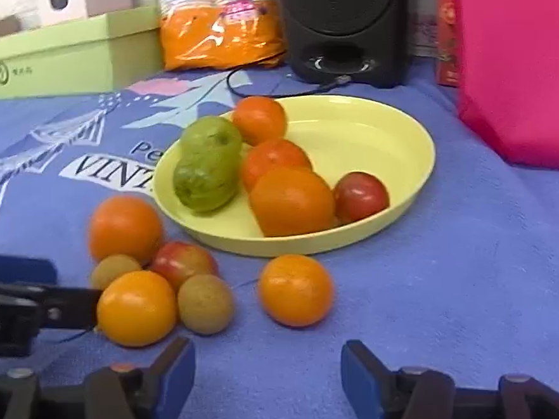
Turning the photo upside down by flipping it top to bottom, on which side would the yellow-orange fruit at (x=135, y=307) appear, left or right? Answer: left
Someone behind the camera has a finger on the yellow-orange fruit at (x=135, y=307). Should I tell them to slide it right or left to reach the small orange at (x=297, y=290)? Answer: right
